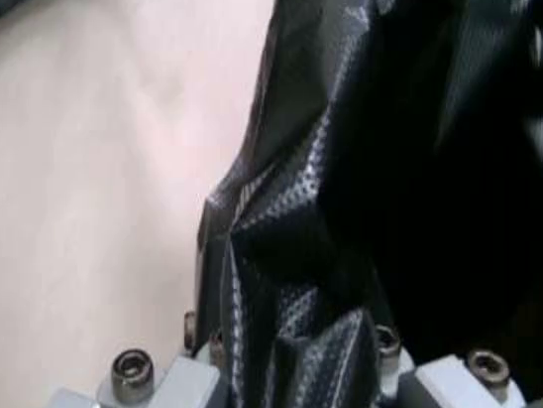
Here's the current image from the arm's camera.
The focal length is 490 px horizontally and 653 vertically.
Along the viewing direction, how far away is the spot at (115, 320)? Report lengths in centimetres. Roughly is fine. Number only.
46
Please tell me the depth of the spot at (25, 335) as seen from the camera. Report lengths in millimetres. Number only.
402
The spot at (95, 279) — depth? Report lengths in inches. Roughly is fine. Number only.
17
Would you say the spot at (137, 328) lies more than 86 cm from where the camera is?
No
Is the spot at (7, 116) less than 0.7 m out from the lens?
Yes
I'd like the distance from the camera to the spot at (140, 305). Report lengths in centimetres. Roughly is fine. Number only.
47
